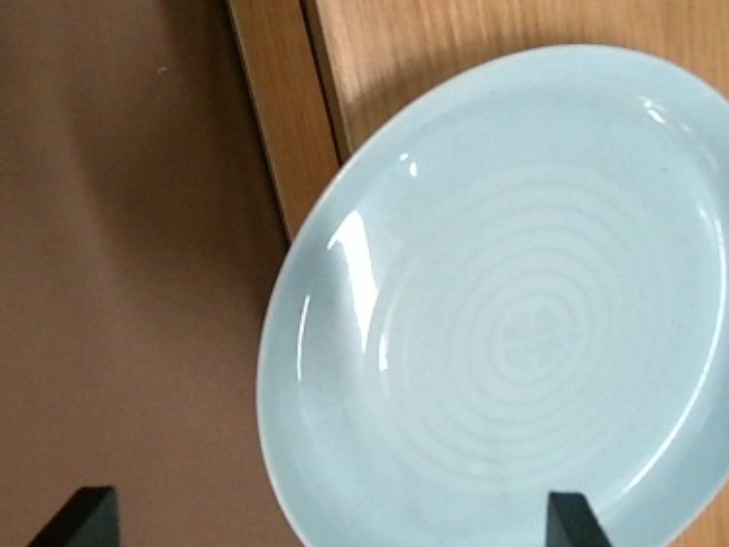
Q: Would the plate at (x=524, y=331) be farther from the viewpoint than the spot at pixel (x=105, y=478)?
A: no
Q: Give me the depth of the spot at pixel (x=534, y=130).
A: 20.9cm
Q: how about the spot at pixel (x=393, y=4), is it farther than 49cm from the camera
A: no
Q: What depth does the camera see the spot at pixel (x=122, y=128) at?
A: 33.8cm
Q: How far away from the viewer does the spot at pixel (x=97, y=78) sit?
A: 32.9cm
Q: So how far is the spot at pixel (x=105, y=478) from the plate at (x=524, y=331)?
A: 24.9cm
